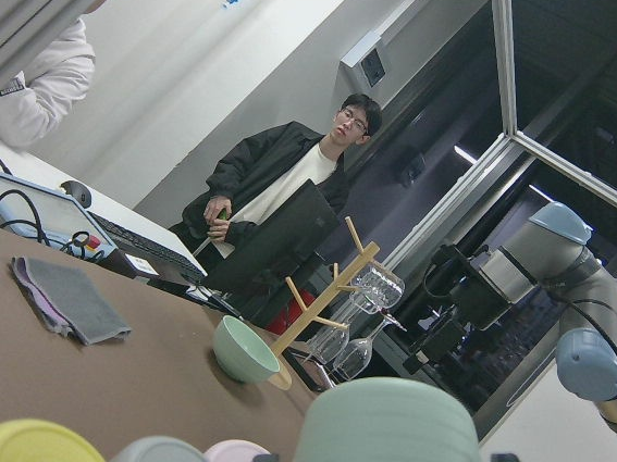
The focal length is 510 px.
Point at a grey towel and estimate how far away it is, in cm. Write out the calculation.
Location: (69, 301)
Opposite edges: (31, 258), (99, 340)
Size in pixels = √((99 - 31)² + (340 - 258)²) = 107 px
True size ≈ 12.8 cm
Depth = focal length · true size / size in pixels = 510 · 12.8 / 107 = 61.0 cm
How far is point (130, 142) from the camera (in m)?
2.561
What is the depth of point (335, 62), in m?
2.813
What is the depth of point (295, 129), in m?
2.144
